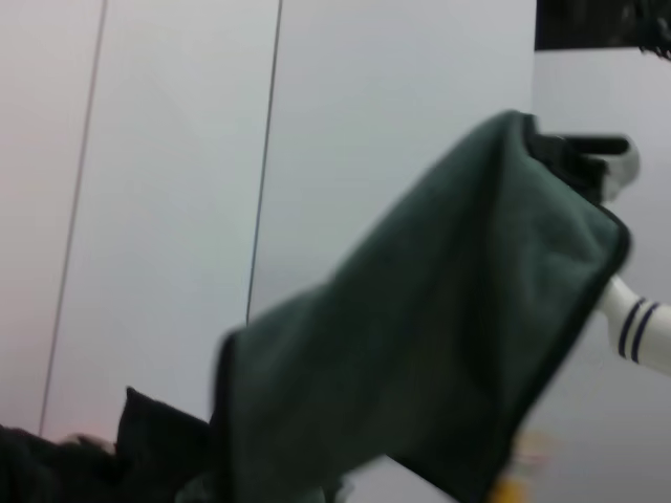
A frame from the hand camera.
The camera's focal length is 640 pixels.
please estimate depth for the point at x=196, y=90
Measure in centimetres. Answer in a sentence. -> In camera coordinates, the point at x=196, y=90 has a depth of 78.0 cm.
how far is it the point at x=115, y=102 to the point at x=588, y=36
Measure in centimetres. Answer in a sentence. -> Measured in 3D, the distance from the point at x=115, y=102 to the point at x=588, y=36 is 378.0 cm.
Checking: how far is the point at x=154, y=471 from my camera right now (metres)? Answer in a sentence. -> The z-distance from the camera to the point at x=154, y=471 is 0.422 m.
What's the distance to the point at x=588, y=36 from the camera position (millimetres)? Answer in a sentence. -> The point at x=588, y=36 sits 3800 mm from the camera.
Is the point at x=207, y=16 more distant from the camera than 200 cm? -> No
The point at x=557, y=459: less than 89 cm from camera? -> No
